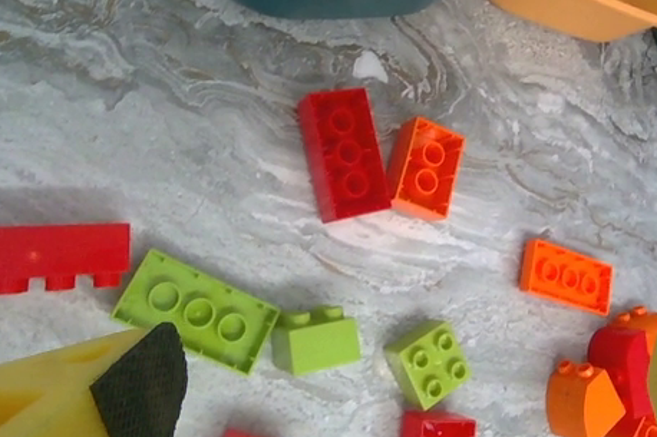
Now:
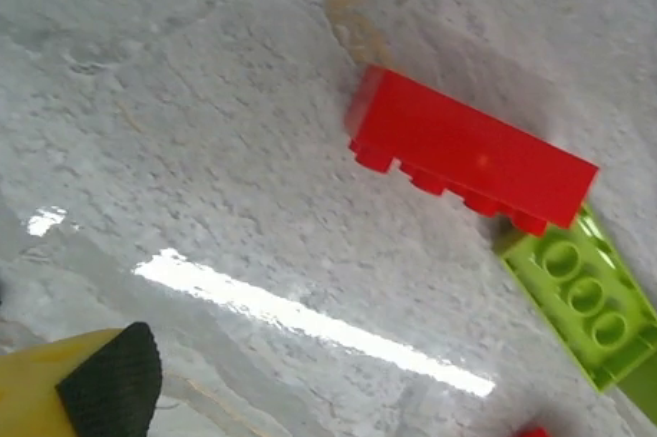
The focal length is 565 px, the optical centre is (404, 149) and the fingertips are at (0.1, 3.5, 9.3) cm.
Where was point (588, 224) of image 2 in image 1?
[177, 264]
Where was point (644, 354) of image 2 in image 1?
[268, 332]
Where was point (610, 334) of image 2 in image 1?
[240, 331]
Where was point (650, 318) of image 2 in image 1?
[261, 306]
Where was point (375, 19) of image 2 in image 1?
out of view
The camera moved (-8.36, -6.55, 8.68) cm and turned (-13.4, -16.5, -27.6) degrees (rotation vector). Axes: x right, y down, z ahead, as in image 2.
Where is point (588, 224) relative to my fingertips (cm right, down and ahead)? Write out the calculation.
Same point in image 1: (177, 264)
Lens distortion: small
Corrected for the turn = (177, 264) rotated by (13.4, 16.5, 27.6) degrees = (351, 59)
Disparity in x = 351 - 588 = -237 px
Pixels from centre = 351 - 404 = -53 px
Depth = (focal length * move right - pixels from centre * move ahead) / disparity = (565 * (-8.36) - (-53) * 8.68) / (-237) = (-4723.4 - (-460.04)) / (-237) = -4263.36 / (-237) = 18.0 cm
Right of the camera = (x - centre x) * depth / focal length = (588 - 404) * 18.0 / 565 = 5.9 cm
Down from the camera = (y - centre y) * depth / focal length = (224 - 149) * 18.0 / 565 = 2.4 cm
From the fingertips = (right, down, depth) - fingertips = (5.9, 2.4, 18.0) - (0.1, 3.5, 9.3) = (5.8, -1.1, 8.7) cm
Between the fingers? no
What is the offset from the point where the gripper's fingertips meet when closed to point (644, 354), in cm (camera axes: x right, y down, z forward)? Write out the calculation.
Same point in image 1: (268, 332)
Lens distortion: small
Corrected for the turn = (268, 332) rotated by (13.4, 16.5, 27.6) degrees = (396, 154)
Disparity in x = 396 - 644 = -248 px
Pixels from centre = 396 - 404 = -8 px
Depth = (focal length * move right - pixels from centre * move ahead) / disparity = (565 * (-8.36) - (-8) * 8.68) / (-248) = (-4723.4 - (-69.44)) / (-248) = -4653.96 / (-248) = 18.8 cm
Right of the camera = (x - centre x) * depth / focal length = (644 - 404) * 18.8 / 565 = 8.0 cm
Down from the camera = (y - centre y) * depth / focal length = (354 - 149) * 18.8 / 565 = 6.8 cm
From the fingertips = (right, down, depth) - fingertips = (8.0, 6.8, 18.8) - (0.1, 3.5, 9.3) = (7.9, 3.3, 9.5) cm
Between the fingers? no
